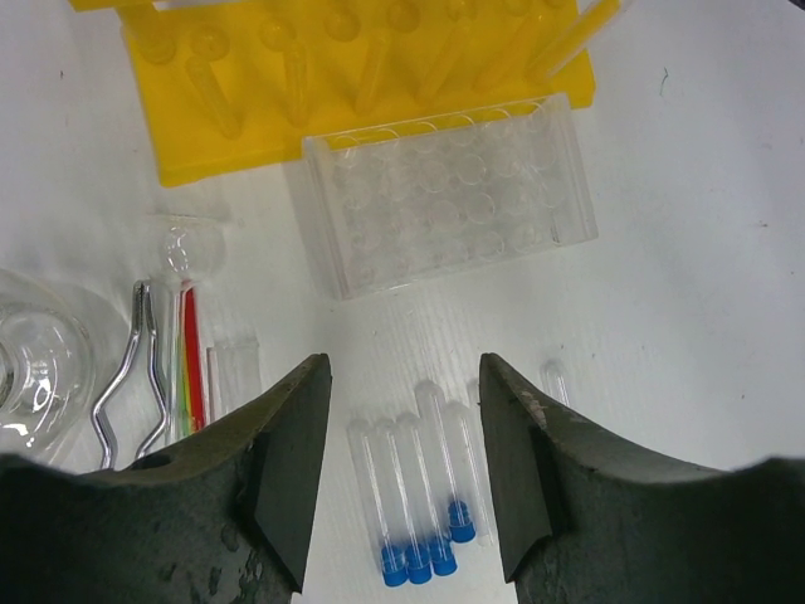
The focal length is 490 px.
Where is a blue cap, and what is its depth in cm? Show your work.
Location: (443, 559)
Edge pixels: (435, 536), (447, 573)
Span in pixels = √((447 − 435)² + (573 − 536)²) = 39 px
Physical span ≈ 1.9 cm
Distance from the camera = focal length × physical span / span in pixels = 490 × 1.9 / 39 = 23.9 cm
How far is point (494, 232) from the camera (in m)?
0.270
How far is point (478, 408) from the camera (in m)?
0.269
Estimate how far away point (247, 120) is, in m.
0.232
